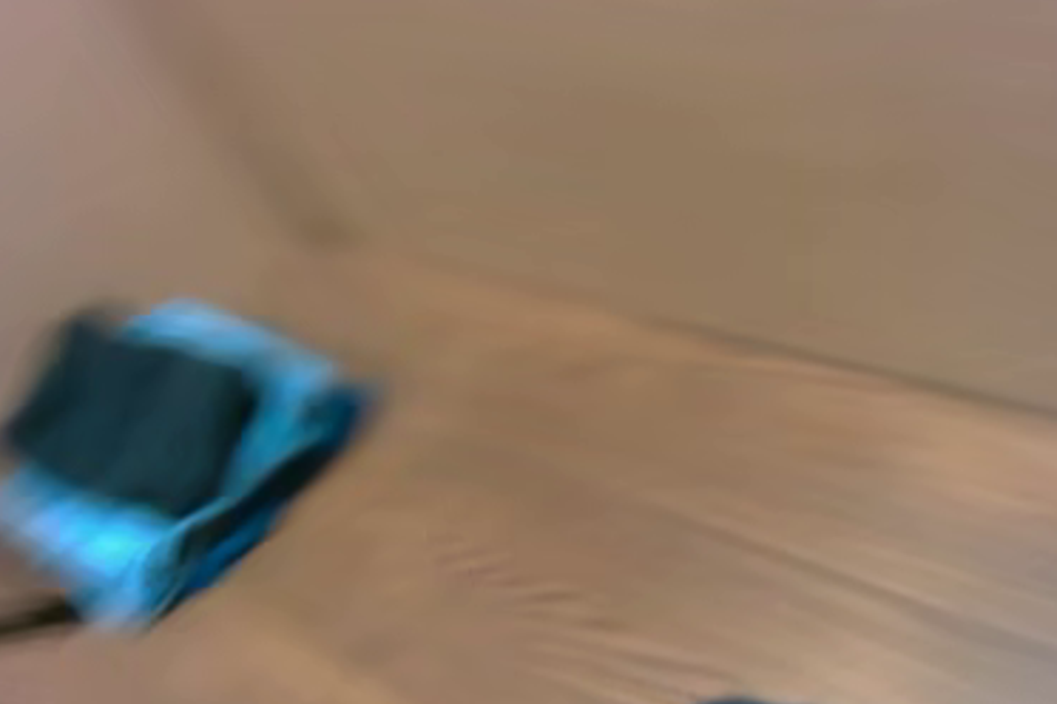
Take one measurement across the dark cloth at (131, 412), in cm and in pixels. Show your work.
Real size ≈ 13.7 cm
Opposite edges: (95, 495), (160, 347)
Size in the image = √((160 − 95)² + (495 − 347)²) = 162 px
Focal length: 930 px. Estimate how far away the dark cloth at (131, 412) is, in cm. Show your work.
Depth = focal length × real size ÷ size in the image = 930 × 13.7 ÷ 162 = 78.6 cm
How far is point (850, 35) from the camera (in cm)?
49.3
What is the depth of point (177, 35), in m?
0.895
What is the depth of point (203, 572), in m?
0.761
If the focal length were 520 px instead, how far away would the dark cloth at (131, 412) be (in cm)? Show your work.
Depth = focal length × real size ÷ size in the image = 520 × 13.7 ÷ 162 = 44.0 cm
